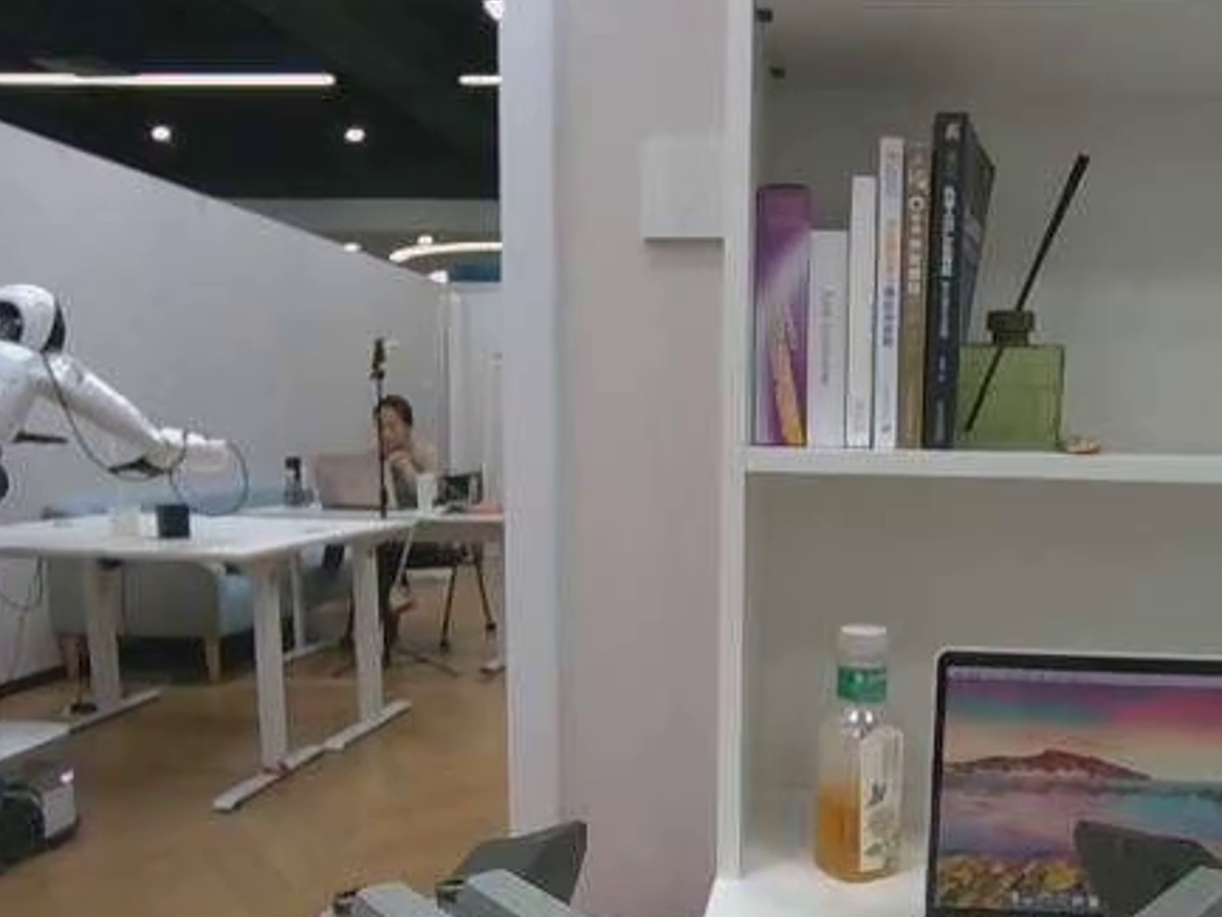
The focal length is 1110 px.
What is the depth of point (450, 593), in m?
5.720
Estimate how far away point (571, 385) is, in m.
1.083
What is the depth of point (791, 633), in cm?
110.0
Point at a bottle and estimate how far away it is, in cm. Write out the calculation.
Location: (859, 751)
Edge pixels: (855, 881), (865, 627)
Span in pixels = √((865 - 855)² + (881 - 627)²) = 254 px
True span ≈ 20.4 cm
Depth = focal length × true span / span in pixels = 1110 × 20.4 / 254 = 89.1 cm
